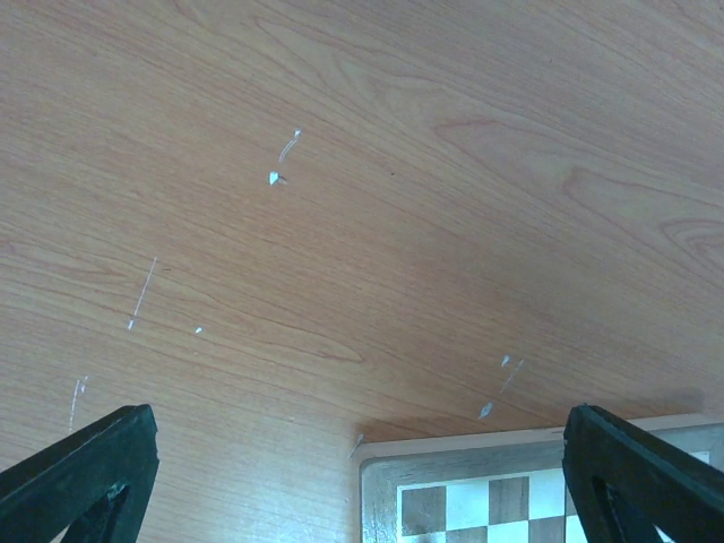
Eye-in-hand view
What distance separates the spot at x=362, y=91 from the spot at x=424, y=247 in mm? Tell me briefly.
Best guess: 112 mm.
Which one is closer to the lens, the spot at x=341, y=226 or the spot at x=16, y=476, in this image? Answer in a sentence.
That's the spot at x=16, y=476.
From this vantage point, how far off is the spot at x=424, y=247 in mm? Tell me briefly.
Around 304 mm.
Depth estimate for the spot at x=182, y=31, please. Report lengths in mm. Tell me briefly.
About 270 mm.
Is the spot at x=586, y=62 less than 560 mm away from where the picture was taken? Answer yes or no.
Yes
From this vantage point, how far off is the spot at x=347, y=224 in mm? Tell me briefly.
Maybe 293 mm.
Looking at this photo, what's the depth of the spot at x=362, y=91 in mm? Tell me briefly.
293 mm, roughly.
